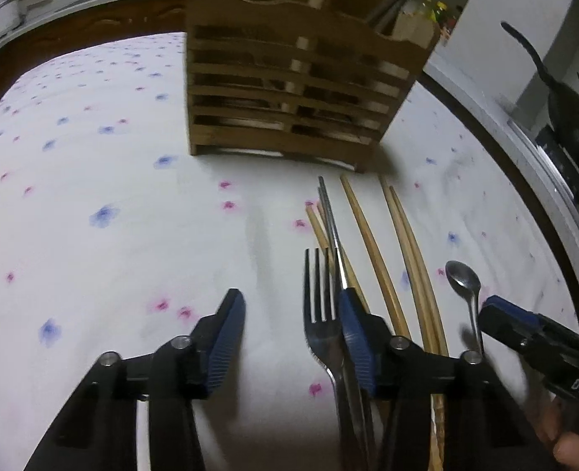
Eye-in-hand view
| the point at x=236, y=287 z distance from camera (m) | 0.13 |
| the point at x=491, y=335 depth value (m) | 0.12 |
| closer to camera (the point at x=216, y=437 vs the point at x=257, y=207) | point at x=216, y=437 |
